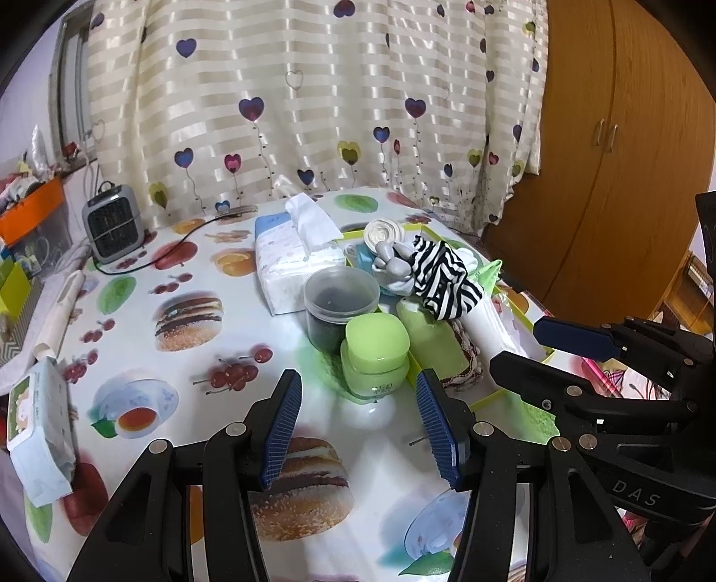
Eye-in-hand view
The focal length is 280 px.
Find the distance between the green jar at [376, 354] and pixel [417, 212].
Around 405 mm.
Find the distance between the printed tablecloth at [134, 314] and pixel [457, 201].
Around 978 mm.
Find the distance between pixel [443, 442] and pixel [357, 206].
Around 512 mm.
